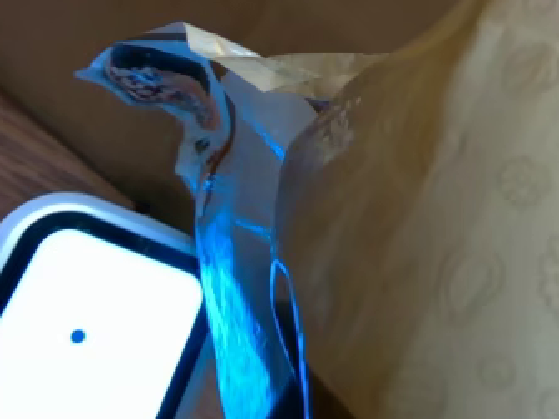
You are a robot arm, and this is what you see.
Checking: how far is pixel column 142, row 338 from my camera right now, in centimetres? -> The camera sees pixel column 142, row 338 at a depth of 20.9 cm.
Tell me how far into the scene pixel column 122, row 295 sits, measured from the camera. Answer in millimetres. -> In camera coordinates, pixel column 122, row 295 has a depth of 208 mm.
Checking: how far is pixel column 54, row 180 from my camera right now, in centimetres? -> In camera coordinates, pixel column 54, row 180 has a depth of 30.1 cm.
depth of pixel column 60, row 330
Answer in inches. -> In camera coordinates, pixel column 60, row 330 has a depth of 7.9 in.
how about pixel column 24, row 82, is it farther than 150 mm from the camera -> Yes
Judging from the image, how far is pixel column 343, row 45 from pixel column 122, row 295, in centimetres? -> The estimated distance from pixel column 122, row 295 to pixel column 343, row 45 is 12.1 cm.
